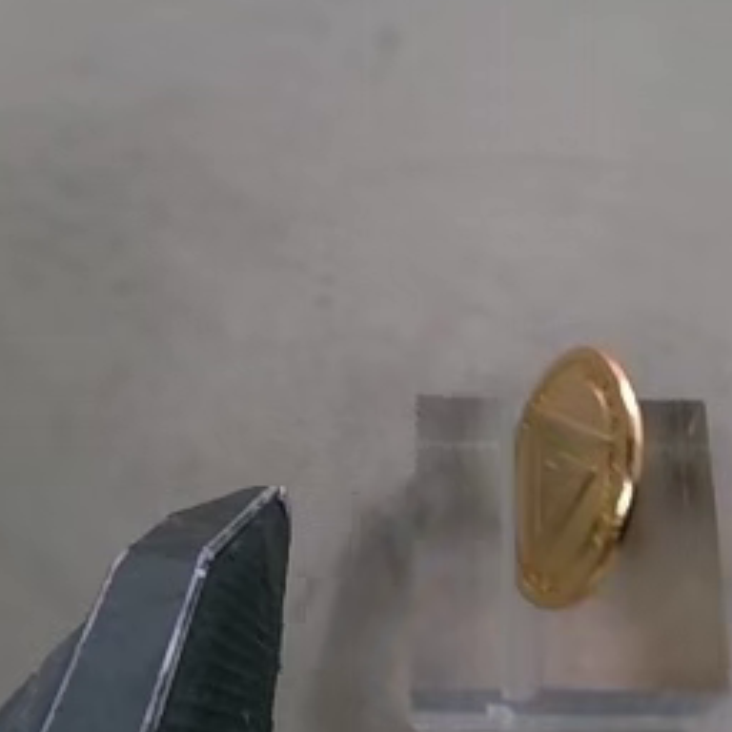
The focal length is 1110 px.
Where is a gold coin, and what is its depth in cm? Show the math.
Location: (579, 441)
Endpoints: (579, 350), (579, 599)
Size in the image = 599 - 350 = 249 px
Actual size ~ 2.7 cm
Distance = focal length * actual size / size in the image = 1110 * 2.7 / 249 = 12.0 cm
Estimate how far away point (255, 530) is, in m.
0.097
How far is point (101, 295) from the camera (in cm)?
14.2
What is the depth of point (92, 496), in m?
0.128
